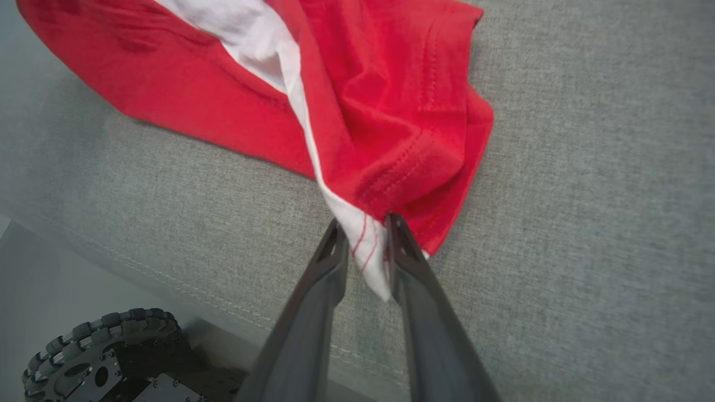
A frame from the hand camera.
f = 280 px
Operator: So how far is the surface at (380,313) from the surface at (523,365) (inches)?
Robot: The distance is about 2.2 in.
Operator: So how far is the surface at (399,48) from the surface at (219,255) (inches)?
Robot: The distance is about 5.4 in.
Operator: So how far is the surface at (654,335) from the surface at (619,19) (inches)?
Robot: The distance is about 5.0 in.
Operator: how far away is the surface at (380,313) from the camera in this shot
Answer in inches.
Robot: About 4.5 in from the camera.
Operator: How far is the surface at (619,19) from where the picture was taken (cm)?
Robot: 11.3 cm, roughly.
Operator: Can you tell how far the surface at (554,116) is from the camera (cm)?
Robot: The depth is 10.9 cm.
